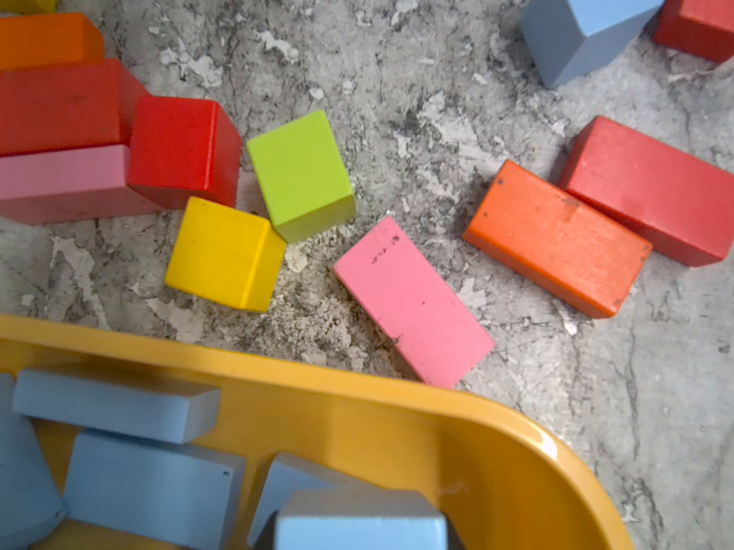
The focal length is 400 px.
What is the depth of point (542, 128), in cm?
16.1
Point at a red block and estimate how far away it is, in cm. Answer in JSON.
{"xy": [680, 201], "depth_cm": 14.3}
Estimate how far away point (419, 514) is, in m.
0.072
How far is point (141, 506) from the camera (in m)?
0.141
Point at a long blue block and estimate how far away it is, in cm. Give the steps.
Position in the image: (163, 491)
Endpoints: (70, 467), (236, 507)
Span in pixels = sqrt((236 - 70)^2 + (507 - 467)^2) = 171 px
True span ≈ 6.0 cm
Depth = focal length * true span / span in pixels = 400 * 6.0 / 171 = 14.0 cm
